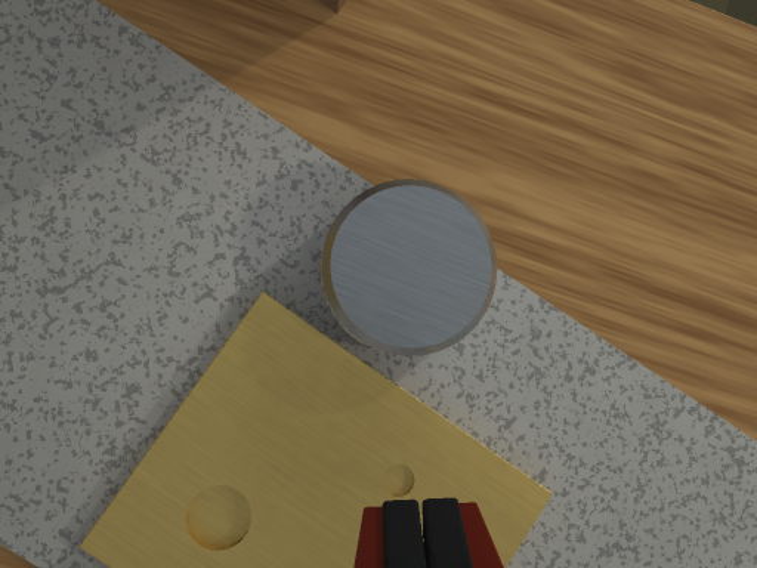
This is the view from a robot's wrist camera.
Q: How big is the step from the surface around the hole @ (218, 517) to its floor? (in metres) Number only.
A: 0.006
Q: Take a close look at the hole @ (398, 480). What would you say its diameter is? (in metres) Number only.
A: 0.016
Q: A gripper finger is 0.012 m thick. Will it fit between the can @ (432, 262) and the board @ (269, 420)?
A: No
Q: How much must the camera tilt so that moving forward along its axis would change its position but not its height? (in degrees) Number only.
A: 83
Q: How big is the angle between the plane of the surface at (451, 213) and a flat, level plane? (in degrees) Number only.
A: 0
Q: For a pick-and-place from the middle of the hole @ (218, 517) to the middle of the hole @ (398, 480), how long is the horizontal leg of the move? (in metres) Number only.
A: 0.089
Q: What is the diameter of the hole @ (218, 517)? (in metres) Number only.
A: 0.031
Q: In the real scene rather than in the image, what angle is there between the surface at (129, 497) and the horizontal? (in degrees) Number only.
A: 0
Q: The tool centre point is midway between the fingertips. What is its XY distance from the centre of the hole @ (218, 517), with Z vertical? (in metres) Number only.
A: 0.081
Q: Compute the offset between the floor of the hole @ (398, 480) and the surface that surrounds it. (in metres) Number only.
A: 0.004
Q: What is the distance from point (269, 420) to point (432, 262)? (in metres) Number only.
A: 0.111
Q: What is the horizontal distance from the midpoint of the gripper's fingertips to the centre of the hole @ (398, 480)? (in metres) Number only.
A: 0.040
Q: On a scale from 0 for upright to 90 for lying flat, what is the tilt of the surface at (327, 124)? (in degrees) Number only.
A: 90
